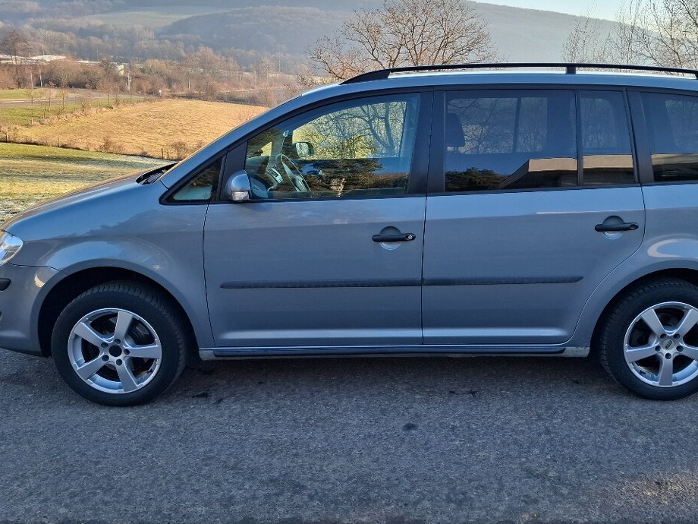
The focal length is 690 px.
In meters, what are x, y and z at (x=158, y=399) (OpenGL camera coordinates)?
(-1.07, -0.77, -4.00)

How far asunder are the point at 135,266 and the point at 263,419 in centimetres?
106

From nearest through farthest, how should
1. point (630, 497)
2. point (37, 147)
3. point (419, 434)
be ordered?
point (630, 497)
point (419, 434)
point (37, 147)

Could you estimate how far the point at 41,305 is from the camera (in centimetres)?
388

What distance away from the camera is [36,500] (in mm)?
3064

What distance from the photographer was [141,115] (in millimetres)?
69486

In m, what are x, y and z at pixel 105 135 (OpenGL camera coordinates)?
(-18.87, 9.83, -54.65)

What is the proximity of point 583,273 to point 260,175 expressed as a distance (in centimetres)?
182

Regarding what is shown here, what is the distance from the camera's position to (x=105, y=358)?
3879 millimetres

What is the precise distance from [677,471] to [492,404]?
40.4 inches

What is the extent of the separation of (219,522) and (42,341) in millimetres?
1729

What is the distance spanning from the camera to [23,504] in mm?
3037

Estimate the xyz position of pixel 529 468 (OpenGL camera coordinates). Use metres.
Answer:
(0.83, -0.95, -3.16)

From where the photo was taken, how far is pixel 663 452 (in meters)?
3.26

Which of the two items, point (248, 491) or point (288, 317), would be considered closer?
point (248, 491)

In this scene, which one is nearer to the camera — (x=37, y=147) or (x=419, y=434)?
(x=419, y=434)

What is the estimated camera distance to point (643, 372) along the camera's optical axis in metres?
3.77

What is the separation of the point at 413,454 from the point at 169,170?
6.91 feet

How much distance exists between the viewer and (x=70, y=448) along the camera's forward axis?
3499mm

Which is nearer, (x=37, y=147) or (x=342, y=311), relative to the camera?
(x=342, y=311)

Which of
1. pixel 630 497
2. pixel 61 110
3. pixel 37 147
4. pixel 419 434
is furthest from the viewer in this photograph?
pixel 61 110

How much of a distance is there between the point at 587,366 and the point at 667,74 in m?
1.84

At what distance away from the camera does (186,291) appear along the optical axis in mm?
3787
